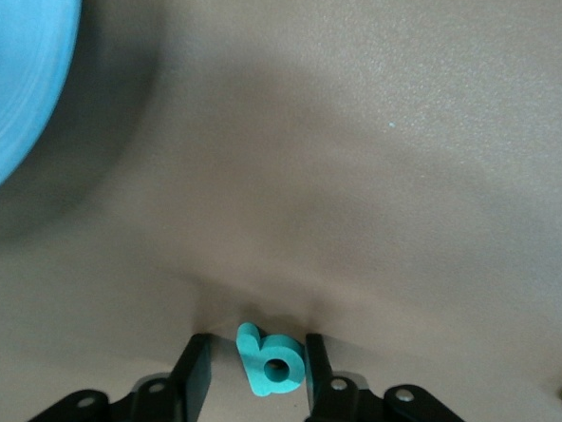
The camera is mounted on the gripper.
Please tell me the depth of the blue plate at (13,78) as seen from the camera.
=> 0.114 m.
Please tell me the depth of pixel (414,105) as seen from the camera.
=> 0.123 m.
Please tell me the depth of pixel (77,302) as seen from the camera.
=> 0.147 m.
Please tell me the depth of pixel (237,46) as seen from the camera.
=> 0.118 m.
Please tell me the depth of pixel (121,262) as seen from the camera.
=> 0.142 m.
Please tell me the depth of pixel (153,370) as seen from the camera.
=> 0.158 m.
